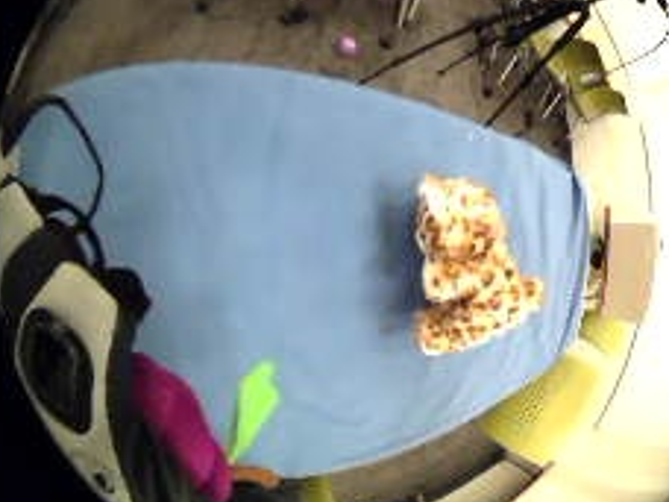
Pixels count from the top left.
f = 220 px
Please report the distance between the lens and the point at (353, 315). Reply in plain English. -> Looks like 21.6 cm.
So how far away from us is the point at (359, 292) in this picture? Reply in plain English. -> Depth: 21.5 cm.
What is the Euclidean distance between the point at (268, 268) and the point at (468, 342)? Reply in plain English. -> Looks like 18.7 cm.
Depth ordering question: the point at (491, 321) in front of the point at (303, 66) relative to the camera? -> yep
